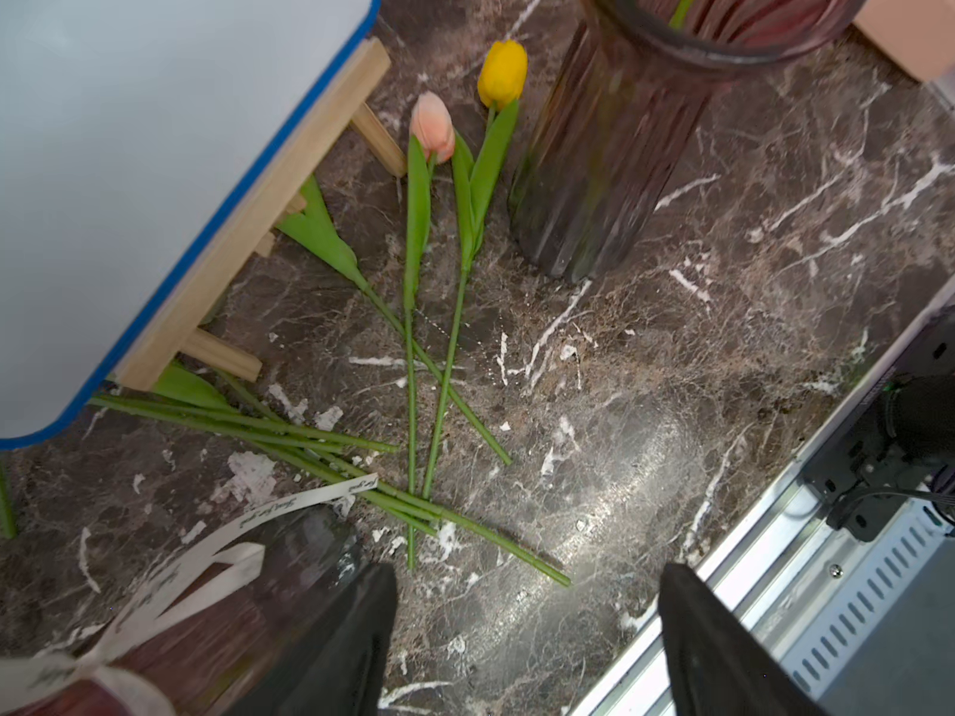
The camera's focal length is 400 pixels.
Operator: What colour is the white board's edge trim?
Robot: Blue
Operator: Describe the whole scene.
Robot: Several long-stemmed tulips lie on a dark, marble-patterned surface with pale veins. A ribbed glass vase stands at the top, a wood-framed white board is at the upper left, and a dark glossy object with a pale ribbon is at the lower left. Gripper fingers show at the bottom edge, and a metal rail runs along the lower right.
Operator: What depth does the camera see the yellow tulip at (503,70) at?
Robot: ~30.3cm
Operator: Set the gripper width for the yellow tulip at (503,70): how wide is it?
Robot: ~3.4cm
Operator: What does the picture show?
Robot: A gripper is above a dark marble-patterned surface with tulips lying loose among vases and a white board.
